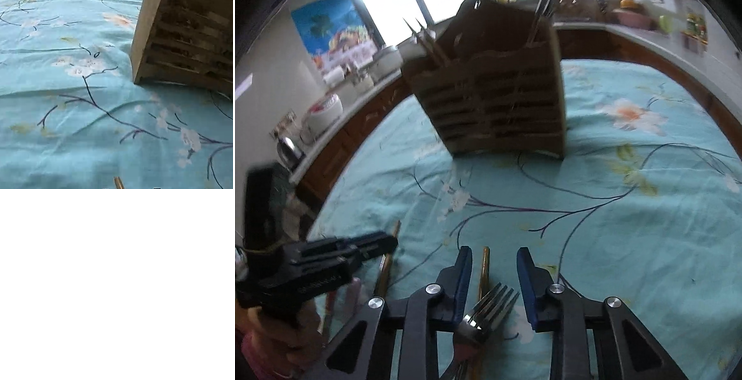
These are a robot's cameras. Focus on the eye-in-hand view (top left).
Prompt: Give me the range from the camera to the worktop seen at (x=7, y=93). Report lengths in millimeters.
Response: 169 mm

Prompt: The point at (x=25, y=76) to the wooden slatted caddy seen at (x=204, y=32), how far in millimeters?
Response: 175 mm

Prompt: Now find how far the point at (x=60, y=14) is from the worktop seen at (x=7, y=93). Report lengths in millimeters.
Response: 185 mm

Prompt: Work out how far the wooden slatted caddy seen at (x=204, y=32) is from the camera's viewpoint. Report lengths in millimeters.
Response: 166 mm

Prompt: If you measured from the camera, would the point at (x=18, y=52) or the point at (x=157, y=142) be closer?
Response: The point at (x=157, y=142)

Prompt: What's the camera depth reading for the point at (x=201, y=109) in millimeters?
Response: 189 mm

